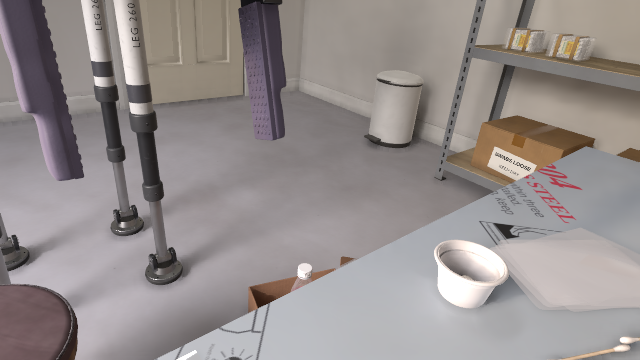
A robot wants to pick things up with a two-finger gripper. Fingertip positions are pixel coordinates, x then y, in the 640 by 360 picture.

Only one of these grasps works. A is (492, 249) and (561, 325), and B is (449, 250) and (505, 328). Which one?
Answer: B

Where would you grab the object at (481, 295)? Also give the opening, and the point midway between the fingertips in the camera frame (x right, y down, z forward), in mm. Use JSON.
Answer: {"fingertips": [[415, 267], [515, 304]], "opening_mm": 76, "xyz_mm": [112, 82, 307]}

